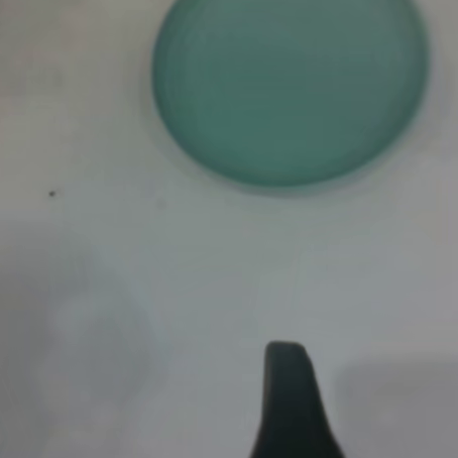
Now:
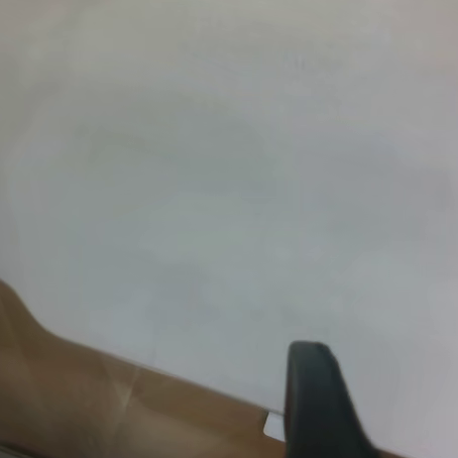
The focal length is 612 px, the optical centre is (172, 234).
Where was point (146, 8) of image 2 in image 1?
[156, 221]
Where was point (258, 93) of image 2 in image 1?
[282, 306]
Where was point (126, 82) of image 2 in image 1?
[144, 307]
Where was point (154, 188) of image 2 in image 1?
[184, 428]
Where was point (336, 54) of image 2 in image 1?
[363, 252]
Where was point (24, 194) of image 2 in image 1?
[56, 444]
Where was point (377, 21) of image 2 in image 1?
[406, 207]
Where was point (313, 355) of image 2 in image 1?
on the gripper
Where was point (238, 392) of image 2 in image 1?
out of view
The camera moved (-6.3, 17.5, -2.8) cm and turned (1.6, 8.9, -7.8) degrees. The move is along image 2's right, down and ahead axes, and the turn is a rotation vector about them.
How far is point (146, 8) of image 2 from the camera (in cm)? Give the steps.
In image 1: (156, 221)
Lens distortion: small
Corrected for the turn = (156, 221) rotated by (-1.6, -8.9, 7.8) degrees = (61, 229)
Disparity in y = 229 - 8 = 221 px
Pixels from centre = 229 - 234 = -5 px
Depth = (focal length · move down - pixels from centre · move ahead) / disparity = (612 · 17.5 - (-5) · (-2.8)) / 221 = (10710 - 14) / 221 = 10696 / 221 = 48.4 cm
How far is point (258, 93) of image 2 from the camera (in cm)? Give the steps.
In image 1: (282, 306)
Lens distortion: small
Corrected for the turn = (282, 306) rotated by (-1.6, -8.9, 7.8) degrees = (175, 330)
Disparity in y = 330 - 93 = 237 px
Pixels from centre = 330 - 234 = 96 px
Depth = (focal length · move down - pixels from centre · move ahead) / disparity = (612 · 17.5 - 96 · (-2.8)) / 237 = (10710 - (-268.8)) / 237 = 10978.8 / 237 = 46.3 cm
